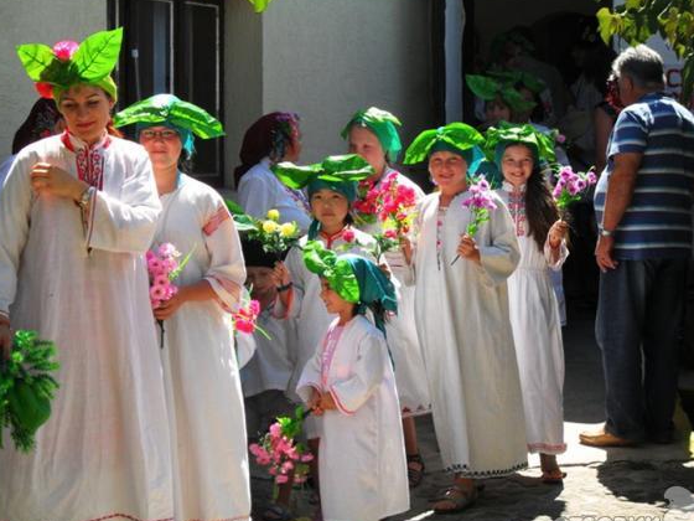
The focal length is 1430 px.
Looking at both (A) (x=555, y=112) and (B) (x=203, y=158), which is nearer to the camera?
(B) (x=203, y=158)

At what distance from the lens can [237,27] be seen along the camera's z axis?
913 cm

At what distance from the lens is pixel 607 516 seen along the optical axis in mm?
6702

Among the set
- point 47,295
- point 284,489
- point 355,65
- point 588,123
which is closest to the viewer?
point 47,295

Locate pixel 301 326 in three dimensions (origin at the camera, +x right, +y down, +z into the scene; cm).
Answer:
(-22, 32, 684)

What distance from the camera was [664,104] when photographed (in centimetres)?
799

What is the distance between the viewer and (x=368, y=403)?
5.91 m

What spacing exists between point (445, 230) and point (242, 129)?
2.51 metres

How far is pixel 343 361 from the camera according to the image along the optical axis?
5914 mm

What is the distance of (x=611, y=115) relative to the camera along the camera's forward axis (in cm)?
1066

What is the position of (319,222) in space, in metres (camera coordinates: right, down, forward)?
(-0.13, -0.18, 6.64)

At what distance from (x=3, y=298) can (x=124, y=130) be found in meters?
3.30

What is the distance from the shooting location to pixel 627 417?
8099 mm

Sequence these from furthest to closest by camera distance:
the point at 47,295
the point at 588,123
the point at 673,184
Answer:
1. the point at 588,123
2. the point at 673,184
3. the point at 47,295

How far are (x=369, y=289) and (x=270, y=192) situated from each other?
163cm

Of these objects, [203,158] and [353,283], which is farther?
[203,158]

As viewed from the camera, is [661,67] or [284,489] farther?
[661,67]

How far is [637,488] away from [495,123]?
10.1ft

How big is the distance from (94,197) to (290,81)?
437 cm

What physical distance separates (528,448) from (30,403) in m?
3.48

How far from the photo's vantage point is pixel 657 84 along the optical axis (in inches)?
320

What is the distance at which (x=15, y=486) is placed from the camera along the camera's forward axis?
505 cm

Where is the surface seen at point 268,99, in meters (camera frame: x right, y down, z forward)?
(-0.50, -1.02, 9.06)
